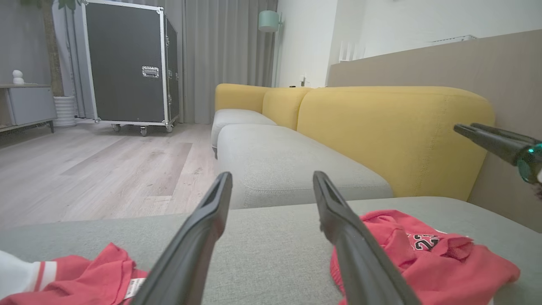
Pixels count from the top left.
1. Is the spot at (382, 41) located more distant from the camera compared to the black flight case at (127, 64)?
nope
